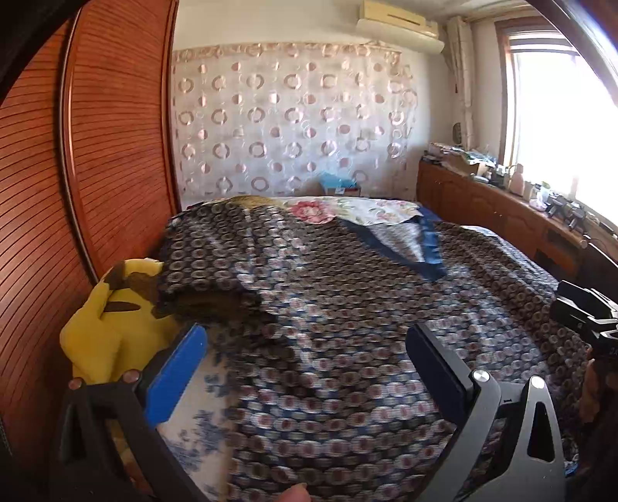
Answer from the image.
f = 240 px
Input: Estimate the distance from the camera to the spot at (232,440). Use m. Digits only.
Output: 0.13
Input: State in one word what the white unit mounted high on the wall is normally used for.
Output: Cooling
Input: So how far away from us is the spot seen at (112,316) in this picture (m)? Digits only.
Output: 0.33
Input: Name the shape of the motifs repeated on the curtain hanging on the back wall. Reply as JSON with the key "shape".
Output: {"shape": "circle"}
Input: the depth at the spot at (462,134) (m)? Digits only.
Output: 1.64
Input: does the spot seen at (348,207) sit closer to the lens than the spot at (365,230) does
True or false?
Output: false
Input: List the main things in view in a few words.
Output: Bed, patterned cloth, curtains, air conditioner, window, wooden cabinets
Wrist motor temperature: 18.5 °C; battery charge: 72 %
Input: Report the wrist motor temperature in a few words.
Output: 18.5 °C
